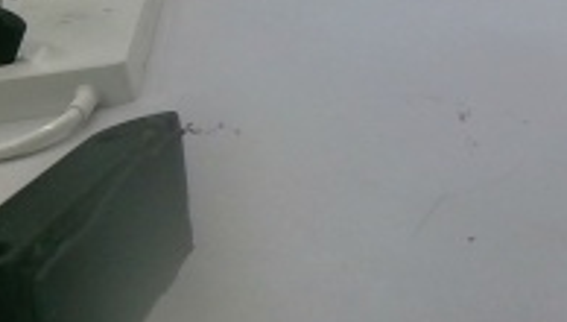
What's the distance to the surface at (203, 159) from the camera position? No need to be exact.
29 centimeters

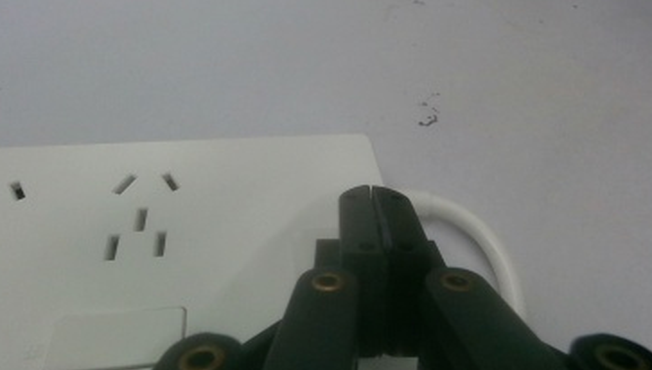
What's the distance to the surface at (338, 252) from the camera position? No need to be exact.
9 centimeters

